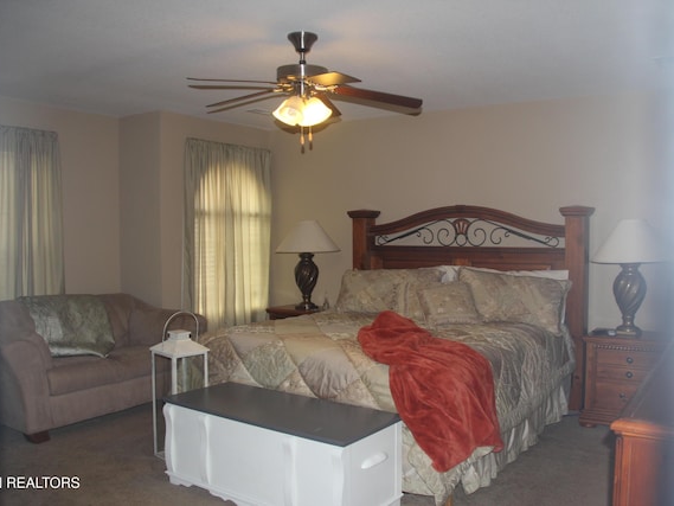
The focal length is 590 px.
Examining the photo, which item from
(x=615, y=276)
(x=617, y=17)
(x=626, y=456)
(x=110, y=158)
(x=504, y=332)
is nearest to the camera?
(x=626, y=456)

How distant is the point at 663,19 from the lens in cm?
298

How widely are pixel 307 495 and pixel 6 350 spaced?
2.41 metres

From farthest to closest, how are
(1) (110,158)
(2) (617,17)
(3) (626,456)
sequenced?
(1) (110,158)
(2) (617,17)
(3) (626,456)

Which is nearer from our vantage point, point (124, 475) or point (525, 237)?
point (124, 475)

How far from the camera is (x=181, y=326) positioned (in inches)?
196

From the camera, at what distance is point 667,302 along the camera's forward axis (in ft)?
14.2

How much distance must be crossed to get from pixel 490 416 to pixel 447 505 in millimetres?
493

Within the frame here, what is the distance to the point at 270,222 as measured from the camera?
6524 millimetres

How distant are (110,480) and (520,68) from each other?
11.9 feet

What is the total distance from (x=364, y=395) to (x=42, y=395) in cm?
230

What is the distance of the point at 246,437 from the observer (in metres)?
2.95

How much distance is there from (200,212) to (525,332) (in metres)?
3.30

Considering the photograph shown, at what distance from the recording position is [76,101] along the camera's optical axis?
5109 mm

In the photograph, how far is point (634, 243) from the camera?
4066 millimetres

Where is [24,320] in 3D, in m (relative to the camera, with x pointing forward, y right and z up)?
(4.37, -2.28, -0.49)

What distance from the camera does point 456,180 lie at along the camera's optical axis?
529cm

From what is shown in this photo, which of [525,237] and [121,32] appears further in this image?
[525,237]

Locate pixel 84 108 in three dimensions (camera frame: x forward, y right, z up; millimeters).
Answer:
(5395, -2274, 1304)

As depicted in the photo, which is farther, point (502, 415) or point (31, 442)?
point (31, 442)

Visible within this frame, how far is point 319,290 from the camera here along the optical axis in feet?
20.3

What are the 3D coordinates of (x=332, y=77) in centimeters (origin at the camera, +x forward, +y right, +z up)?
(311, -2, 92)

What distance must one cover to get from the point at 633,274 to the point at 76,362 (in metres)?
4.08
